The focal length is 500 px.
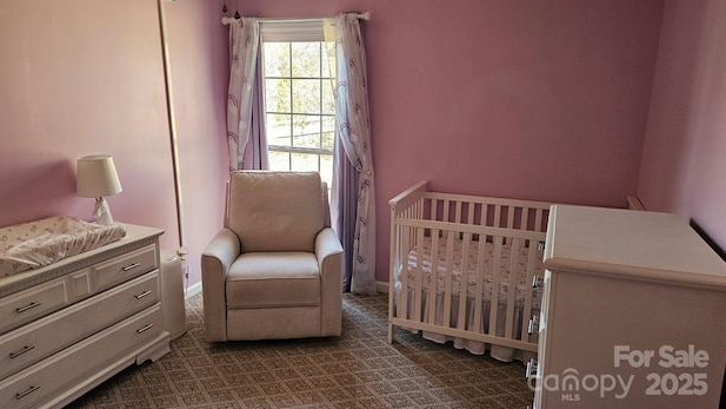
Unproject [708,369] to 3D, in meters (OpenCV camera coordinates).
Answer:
(0.95, 0.45, 1.37)

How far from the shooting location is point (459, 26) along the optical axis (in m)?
3.19

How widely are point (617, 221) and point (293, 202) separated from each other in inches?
77.6

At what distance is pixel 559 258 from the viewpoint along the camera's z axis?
142cm

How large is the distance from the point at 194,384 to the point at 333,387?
71cm

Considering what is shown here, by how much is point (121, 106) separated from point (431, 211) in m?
2.05

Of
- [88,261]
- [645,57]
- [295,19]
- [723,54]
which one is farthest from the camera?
[295,19]

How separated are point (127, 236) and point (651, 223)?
2.35 meters

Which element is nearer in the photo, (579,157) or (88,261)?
(88,261)

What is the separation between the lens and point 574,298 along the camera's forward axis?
4.73ft

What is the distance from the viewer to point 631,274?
1363mm

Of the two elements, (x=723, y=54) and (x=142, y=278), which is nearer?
(x=723, y=54)

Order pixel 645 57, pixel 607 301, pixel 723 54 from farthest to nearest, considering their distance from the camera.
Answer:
pixel 645 57
pixel 723 54
pixel 607 301

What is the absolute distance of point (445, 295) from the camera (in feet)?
9.09

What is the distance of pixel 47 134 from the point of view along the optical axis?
2451mm

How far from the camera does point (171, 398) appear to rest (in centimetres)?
242

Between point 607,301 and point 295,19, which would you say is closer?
point 607,301

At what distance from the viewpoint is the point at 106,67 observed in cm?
276

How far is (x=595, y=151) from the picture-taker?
304 cm

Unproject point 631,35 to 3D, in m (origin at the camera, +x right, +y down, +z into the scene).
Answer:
(1.53, -0.96, 2.84)

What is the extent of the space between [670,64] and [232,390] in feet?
8.97

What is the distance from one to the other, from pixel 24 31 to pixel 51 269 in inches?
44.9

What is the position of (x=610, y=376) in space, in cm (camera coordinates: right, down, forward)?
(72, 50, 145)
